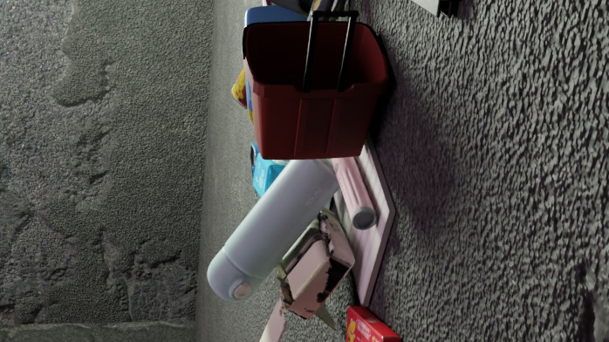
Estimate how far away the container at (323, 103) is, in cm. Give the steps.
Opposite edges: (246, 78), (389, 78)
True size across the line of sight ≈ 14.7 cm
Apparent size = 389 - 246 = 143 px
Focal length ≈ 800 px
Distance from the camera = focal length × true size / apparent size = 800 × 14.7 / 143 = 82.2 cm
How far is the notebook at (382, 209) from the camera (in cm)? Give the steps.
Opposite edges: (337, 159), (368, 303)
True size across the line of sight ≈ 16.8 cm
Apparent size = √((368 - 337)² + (303 - 159)²) = 147 px
Distance from the camera = focal length × true size / apparent size = 800 × 16.8 / 147 = 91.4 cm
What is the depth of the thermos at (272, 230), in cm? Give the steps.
Opposite edges: (327, 160), (219, 296)
True size across the line of sight ≈ 20.6 cm
Apparent size = √((327 - 219)² + (296 - 160)²) = 174 px
Distance from the camera = focal length × true size / apparent size = 800 × 20.6 / 174 = 94.7 cm
